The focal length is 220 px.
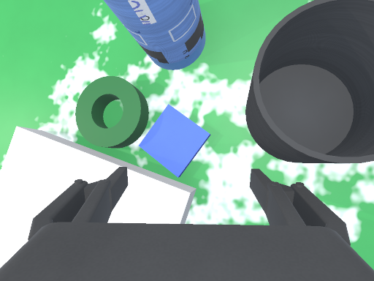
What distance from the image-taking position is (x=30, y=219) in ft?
0.643

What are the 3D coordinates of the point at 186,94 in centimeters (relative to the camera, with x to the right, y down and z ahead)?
(0.0, -4.3, 20.9)

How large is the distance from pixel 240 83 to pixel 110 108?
0.129 metres

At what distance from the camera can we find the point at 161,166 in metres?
0.208

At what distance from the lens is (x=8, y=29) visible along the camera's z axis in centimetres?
26.2

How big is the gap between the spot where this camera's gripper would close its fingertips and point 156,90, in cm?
9.6

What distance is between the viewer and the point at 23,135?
8.12 inches

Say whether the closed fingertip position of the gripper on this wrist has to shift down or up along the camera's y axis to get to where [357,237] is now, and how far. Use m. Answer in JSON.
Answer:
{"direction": "down", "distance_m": 0.047}

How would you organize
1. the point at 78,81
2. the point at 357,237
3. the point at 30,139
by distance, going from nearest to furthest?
the point at 357,237 < the point at 30,139 < the point at 78,81

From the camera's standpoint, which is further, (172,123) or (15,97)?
(15,97)

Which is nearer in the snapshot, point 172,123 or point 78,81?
point 172,123

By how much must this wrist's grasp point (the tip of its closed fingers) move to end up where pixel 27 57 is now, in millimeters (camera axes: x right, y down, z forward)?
(-181, -121, 87)

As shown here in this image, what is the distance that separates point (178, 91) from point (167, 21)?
7.3cm

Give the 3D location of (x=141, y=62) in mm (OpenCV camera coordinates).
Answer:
(-45, -77, 222)

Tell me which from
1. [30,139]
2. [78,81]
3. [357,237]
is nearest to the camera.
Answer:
[357,237]

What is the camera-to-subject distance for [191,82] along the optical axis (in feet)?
0.687

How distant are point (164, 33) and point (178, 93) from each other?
0.064 meters

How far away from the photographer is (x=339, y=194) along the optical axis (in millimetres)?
176

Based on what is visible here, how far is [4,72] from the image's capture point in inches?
10.11

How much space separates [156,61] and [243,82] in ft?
0.266

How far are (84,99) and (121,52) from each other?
0.062 meters

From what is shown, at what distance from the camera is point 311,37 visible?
5.75 inches

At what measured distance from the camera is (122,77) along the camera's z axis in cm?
22.5

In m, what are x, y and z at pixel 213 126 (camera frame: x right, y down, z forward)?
(0.024, -0.012, 0.201)

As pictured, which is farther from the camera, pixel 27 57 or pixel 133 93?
pixel 27 57

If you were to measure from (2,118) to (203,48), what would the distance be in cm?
23.6
